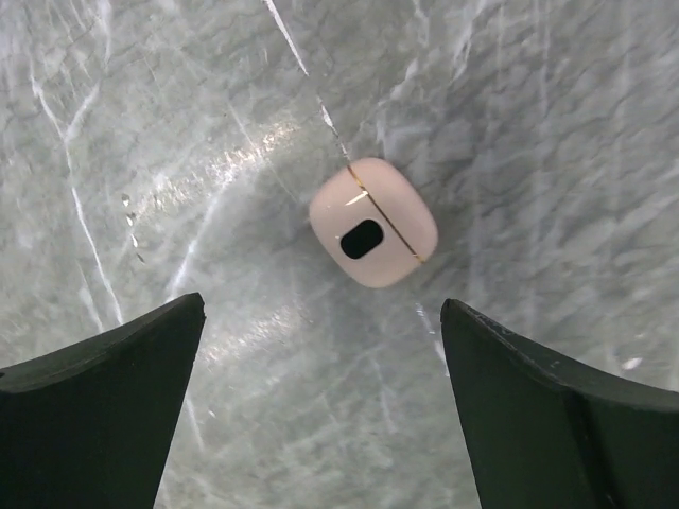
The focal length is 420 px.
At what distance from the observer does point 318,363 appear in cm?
21.4

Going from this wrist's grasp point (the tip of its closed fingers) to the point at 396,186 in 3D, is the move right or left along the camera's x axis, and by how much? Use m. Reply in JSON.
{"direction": "right", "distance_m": 0.030}

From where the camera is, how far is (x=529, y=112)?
0.180 meters

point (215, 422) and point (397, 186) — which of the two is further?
point (215, 422)

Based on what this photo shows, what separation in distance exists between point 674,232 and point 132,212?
255mm

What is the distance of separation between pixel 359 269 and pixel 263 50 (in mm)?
102

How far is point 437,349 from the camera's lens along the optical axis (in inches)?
8.30

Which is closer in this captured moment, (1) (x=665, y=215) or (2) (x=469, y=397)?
(2) (x=469, y=397)

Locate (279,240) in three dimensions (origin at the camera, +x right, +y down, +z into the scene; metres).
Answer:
(-0.028, -0.008, 0.198)

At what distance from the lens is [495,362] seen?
98mm

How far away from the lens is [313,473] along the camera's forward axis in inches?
9.14

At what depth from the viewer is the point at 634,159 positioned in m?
0.185

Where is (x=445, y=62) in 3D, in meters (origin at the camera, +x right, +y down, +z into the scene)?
(0.046, -0.083, 0.176)

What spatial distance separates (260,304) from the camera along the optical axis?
20.6 cm

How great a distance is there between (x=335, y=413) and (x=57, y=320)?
0.497 feet

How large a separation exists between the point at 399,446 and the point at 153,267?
16.0 centimetres

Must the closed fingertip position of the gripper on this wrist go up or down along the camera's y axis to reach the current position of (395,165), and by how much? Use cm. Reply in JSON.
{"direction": "up", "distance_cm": 5.9}

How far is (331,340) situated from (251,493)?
0.108 metres

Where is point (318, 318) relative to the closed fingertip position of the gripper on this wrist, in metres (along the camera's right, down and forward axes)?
(-0.004, 0.013, 0.058)

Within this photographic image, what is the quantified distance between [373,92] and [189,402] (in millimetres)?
182

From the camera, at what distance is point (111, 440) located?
9.2cm

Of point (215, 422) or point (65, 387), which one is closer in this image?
point (65, 387)

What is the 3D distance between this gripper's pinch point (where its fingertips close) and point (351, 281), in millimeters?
55

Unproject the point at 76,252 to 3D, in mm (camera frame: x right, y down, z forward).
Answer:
(-128, -2, 201)

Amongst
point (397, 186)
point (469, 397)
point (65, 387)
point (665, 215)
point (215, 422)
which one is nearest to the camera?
point (65, 387)

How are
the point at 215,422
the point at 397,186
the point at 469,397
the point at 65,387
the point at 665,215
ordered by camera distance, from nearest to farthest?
the point at 65,387 → the point at 469,397 → the point at 397,186 → the point at 665,215 → the point at 215,422

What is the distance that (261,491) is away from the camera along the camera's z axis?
23.6 cm
